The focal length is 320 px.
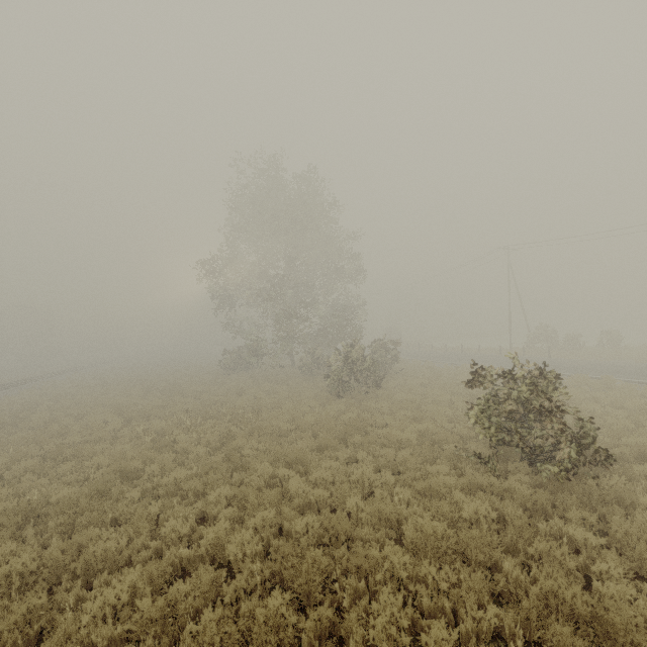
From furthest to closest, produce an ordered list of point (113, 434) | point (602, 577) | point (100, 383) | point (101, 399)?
point (100, 383) → point (101, 399) → point (113, 434) → point (602, 577)

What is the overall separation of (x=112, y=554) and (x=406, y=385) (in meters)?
15.0

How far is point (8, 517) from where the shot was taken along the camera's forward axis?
6824 millimetres

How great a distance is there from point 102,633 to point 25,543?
3814mm

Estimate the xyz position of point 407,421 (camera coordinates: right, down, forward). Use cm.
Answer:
(314, 363, 1205)

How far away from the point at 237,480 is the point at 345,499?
3.15 m

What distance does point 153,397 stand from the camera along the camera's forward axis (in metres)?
21.1

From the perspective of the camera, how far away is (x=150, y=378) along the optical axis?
30688mm

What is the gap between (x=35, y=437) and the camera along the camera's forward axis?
13.3 m

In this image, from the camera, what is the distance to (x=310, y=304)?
27.8 metres

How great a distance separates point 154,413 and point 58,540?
9.89 m

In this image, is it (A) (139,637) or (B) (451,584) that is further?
(B) (451,584)

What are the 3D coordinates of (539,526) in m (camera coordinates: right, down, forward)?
(4.00, 3.76, 6.00)

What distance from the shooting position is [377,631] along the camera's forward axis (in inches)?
158

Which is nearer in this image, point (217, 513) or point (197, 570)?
point (197, 570)

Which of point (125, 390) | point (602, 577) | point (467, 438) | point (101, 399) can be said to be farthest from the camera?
point (125, 390)

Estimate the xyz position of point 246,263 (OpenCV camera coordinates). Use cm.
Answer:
(-795, -618, 3325)

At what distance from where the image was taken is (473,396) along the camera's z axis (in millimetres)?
14836

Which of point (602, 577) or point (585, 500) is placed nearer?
point (602, 577)

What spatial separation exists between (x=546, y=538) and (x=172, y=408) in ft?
52.8
